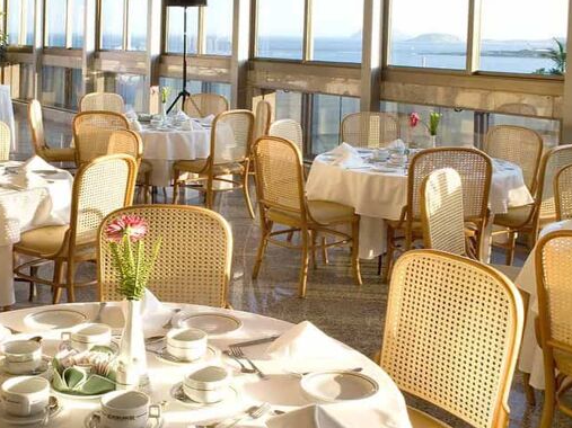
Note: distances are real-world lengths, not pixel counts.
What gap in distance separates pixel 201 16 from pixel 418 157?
8.02 m

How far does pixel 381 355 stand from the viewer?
9.57 ft

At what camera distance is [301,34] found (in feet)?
36.3

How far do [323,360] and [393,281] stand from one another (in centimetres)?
54

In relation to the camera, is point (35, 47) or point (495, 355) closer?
point (495, 355)

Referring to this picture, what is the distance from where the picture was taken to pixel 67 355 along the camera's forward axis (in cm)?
219

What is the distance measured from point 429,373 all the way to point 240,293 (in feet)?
10.4

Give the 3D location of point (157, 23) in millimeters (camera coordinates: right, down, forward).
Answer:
(-1844, -2742, 13690)

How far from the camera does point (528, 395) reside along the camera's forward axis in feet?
13.8

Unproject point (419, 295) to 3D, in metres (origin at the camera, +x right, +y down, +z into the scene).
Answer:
(0.39, 0.24, 2.82)

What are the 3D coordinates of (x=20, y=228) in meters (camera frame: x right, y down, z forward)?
(-1.34, 0.07, 4.76)

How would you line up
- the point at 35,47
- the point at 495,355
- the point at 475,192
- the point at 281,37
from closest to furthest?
the point at 495,355 → the point at 475,192 → the point at 281,37 → the point at 35,47

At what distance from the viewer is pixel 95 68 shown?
51.5 ft

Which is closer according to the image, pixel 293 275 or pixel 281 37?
pixel 293 275

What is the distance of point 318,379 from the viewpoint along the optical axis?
7.36ft

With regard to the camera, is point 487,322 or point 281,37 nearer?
point 487,322

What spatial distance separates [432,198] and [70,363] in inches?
92.7

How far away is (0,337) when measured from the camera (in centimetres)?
244

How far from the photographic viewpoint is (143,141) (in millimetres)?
7957

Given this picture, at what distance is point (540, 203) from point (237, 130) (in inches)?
121

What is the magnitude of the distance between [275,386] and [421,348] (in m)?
0.72

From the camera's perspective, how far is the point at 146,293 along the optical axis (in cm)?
274

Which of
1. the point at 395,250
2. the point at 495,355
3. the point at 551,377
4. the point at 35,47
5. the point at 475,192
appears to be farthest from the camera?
the point at 35,47
